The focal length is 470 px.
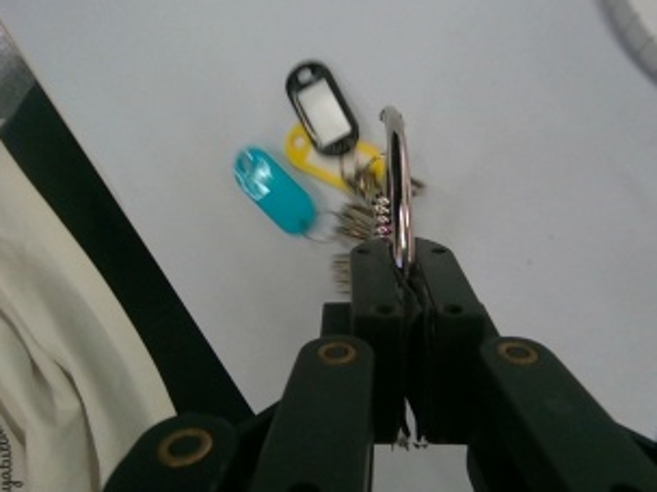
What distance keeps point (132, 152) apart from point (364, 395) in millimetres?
219

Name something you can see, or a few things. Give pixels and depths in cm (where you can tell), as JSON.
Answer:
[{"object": "yellow tag", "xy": [303, 149], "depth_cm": 21.3}, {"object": "teal tag", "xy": [273, 190], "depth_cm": 21.3}, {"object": "metal key ring", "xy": [396, 190]}, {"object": "black tag", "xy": [323, 96], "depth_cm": 20.8}]

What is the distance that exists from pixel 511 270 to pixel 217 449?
6.32 inches

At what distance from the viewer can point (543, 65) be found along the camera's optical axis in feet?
0.60

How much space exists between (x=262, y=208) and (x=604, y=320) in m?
0.15

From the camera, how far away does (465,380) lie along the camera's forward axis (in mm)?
78

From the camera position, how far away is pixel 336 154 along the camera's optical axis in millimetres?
204

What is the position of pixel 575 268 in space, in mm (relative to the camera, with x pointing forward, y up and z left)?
(181, -9, -99)

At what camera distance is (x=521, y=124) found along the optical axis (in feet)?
0.61

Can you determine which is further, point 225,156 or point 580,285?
point 225,156

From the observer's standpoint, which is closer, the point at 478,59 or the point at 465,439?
the point at 465,439

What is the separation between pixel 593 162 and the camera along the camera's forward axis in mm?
179

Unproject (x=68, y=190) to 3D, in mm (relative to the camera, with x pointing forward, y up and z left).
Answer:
(330, 37, 176)

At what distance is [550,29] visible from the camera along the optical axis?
183 mm

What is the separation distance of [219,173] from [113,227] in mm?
143

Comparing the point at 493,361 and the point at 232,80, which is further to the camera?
the point at 232,80

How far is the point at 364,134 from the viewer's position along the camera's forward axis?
20.7 centimetres

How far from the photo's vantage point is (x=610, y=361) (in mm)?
178
